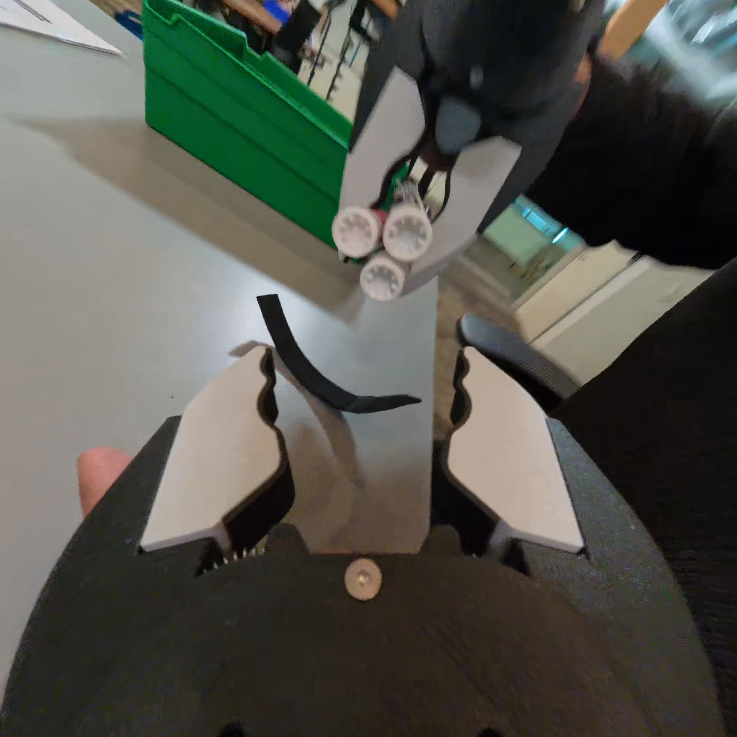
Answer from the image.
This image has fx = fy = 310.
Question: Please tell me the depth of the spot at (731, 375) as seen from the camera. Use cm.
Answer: 18.6 centimetres.

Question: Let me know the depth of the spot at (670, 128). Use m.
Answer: 0.235 metres.

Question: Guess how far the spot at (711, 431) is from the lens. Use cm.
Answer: 18.0 centimetres.

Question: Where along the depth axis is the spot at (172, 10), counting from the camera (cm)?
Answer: 29.7 centimetres.

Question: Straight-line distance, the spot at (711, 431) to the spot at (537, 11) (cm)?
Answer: 23.2 centimetres.

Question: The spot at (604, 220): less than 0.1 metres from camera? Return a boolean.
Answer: False

